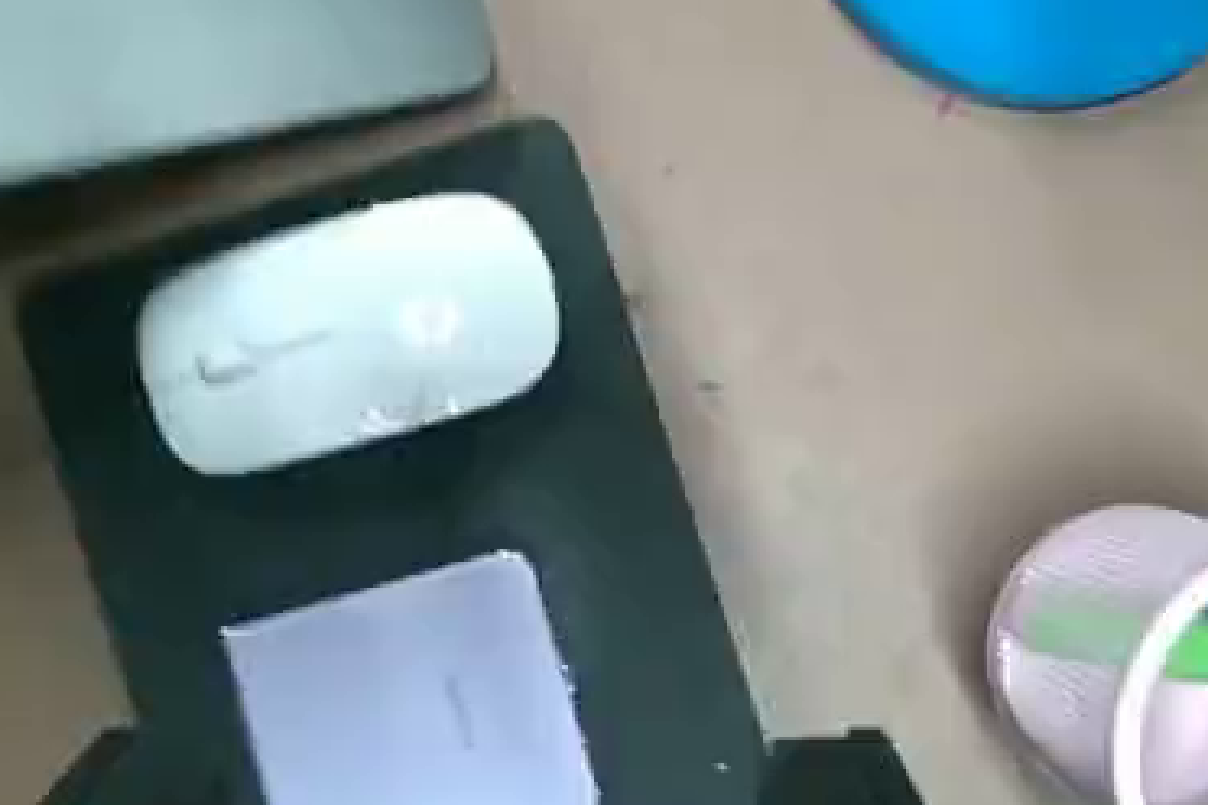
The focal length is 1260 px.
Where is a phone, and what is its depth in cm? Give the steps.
Pixel: (410, 718)
Edges: (256, 767), (569, 681)
Apparent size = √((569 - 256)² + (767 - 681)²) = 325 px
Actual size ≈ 8.9 cm
Depth = focal length · actual size / apparent size = 1260 · 8.9 / 325 = 34.5 cm
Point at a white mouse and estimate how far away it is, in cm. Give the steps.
Pixel: (352, 326)
Edges: (143, 389), (552, 272)
Apparent size = √((552 - 143)² + (389 - 272)²) = 425 px
Actual size ≈ 11.3 cm
Depth = focal length · actual size / apparent size = 1260 · 11.3 / 425 = 33.5 cm
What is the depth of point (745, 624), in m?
0.343
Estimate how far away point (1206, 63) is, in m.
0.344
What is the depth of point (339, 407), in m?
0.322
